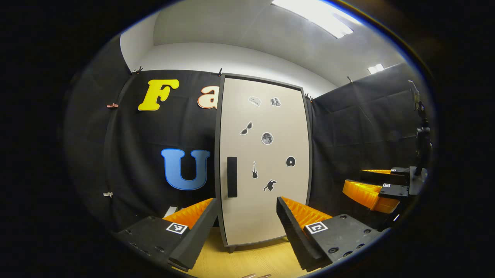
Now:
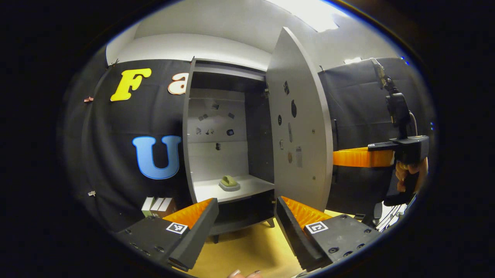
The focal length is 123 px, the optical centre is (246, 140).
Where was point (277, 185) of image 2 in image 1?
hidden
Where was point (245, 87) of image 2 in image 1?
hidden
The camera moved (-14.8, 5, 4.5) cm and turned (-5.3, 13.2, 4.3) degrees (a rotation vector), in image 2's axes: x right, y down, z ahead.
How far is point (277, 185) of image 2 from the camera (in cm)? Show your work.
In image 1: hidden, so can't triangulate
Depth: about 48.5 cm
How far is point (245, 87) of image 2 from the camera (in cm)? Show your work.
In image 1: hidden, so can't triangulate
Depth: about 67.2 cm
